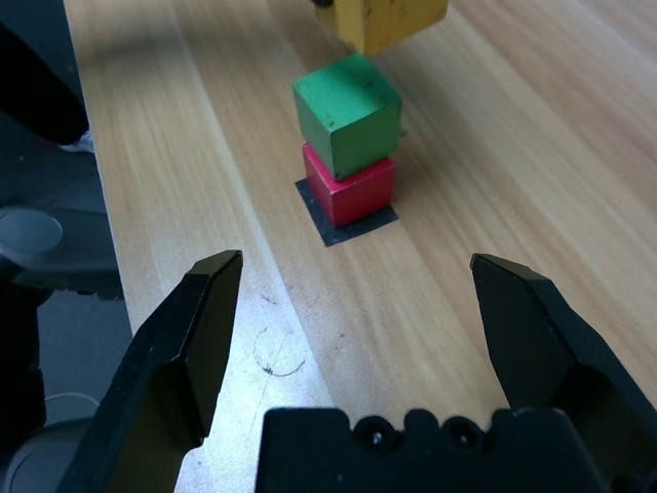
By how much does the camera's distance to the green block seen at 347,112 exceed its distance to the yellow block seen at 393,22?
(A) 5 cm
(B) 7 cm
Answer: A
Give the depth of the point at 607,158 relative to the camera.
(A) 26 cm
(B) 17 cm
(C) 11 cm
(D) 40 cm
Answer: A
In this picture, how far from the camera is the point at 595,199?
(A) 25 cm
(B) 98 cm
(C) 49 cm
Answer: A
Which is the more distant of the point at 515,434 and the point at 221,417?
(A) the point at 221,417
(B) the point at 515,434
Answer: A
